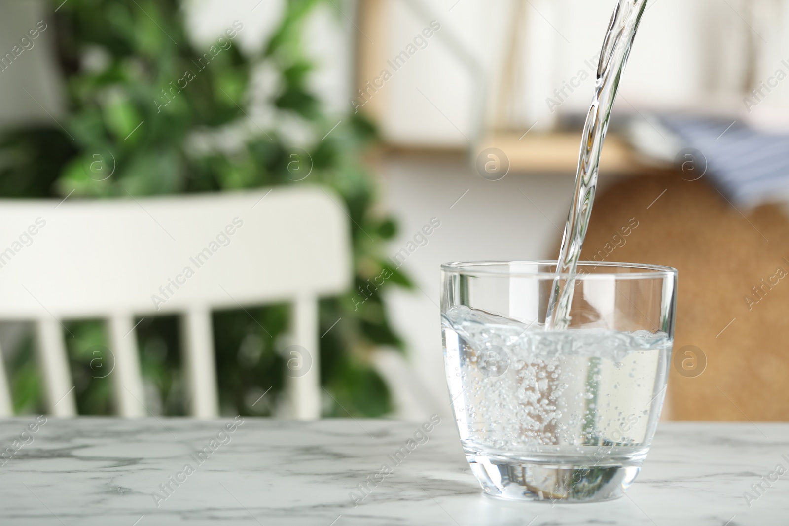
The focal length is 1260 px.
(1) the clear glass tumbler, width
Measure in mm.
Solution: About 84 millimetres.
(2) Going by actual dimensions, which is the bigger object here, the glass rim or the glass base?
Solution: That would be the glass rim.
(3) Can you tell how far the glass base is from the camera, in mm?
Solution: It's roughly 453 millimetres from the lens.
